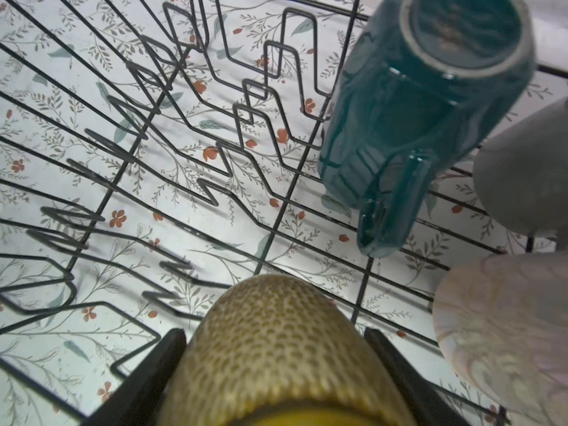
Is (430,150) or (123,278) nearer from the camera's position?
(430,150)

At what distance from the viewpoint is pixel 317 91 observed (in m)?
0.24

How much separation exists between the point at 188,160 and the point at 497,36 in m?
0.23

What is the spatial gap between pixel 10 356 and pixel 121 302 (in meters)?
0.10

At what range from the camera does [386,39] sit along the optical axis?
9.9 cm

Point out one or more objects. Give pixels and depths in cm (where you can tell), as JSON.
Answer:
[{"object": "amber glass tumbler", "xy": [277, 350]}, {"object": "grey mug", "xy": [546, 165], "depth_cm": 15.1}, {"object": "upside-down dark teal mug", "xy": [416, 111], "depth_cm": 10.1}, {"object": "pink mug", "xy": [527, 332], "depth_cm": 11.2}]

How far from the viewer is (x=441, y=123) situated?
101 mm

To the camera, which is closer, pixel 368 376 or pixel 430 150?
pixel 368 376

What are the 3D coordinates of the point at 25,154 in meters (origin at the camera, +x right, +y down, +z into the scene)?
(-0.275, -0.058, 0.240)

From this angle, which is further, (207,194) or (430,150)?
(207,194)

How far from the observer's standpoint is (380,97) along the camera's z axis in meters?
0.11

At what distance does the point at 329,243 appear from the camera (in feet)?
0.70

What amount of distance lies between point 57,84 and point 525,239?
0.46 m

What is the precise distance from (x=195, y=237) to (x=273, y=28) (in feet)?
0.75

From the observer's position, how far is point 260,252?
21.3cm

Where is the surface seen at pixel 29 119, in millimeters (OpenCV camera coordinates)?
(-281, -95, 248)

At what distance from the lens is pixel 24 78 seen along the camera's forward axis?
0.26 meters

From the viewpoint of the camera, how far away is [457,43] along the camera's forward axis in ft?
0.30
